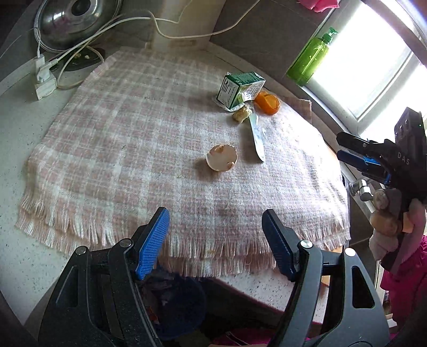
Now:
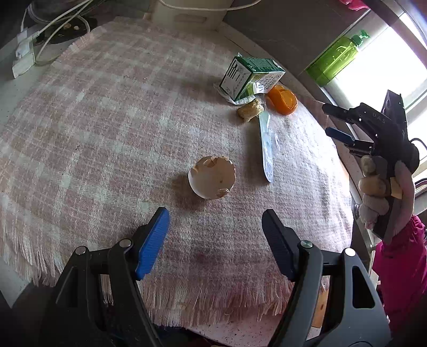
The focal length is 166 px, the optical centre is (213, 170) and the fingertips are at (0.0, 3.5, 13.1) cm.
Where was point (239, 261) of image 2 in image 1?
[249, 213]
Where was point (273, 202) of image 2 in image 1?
[267, 175]
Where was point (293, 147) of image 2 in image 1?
[280, 137]
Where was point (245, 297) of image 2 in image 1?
[259, 244]
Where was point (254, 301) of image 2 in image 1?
[266, 248]
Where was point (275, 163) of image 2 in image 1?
[266, 149]
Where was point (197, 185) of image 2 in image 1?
[212, 164]
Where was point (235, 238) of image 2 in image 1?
[243, 197]
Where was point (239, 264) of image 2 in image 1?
[249, 216]
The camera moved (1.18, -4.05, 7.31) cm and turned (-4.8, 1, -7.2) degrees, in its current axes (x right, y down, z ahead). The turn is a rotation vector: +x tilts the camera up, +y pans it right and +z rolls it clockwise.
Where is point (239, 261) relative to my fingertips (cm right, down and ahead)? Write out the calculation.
Match in image 1: (249, 213)
Lens distortion: too large to triangulate
Depth by eye ≈ 13.7 cm
Right of the camera ≈ 2.4 cm
Down from the camera ≈ 8.5 cm
From the fingertips = (right, down, depth) − fingertips = (2.4, 8.5, 13.7) − (0.0, 3.5, 13.1) = (2.4, 5.0, 0.6) cm
Would closing now pinch that exact spot? no
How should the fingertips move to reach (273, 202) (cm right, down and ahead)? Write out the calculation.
Match in image 1: (267, 175)
Lens distortion: small
Corrected for the turn = (267, 175) rotated by (4.8, -1, 7.2) degrees = (264, 168)
Disparity in y = 168 − 202 = -34 px
Pixels from centre = 168 − 170 = -2 px
Depth = (focal length × move down − pixels from centre × move ahead) / disparity = (166 × (-4.05) − (-2) × 7.31) / (-34) = (-672.3 − (-14.62)) / (-34) = -657.68 / (-34) = 19.3 cm
Right of the camera ≈ 7.3 cm
Down from the camera ≈ 4.0 cm
From the fingertips = (right, down, depth) − fingertips = (7.3, 4.0, 19.3) − (0.0, 3.5, 13.1) = (7.3, 0.5, 6.2) cm
Would closing now pinch that exact spot? no
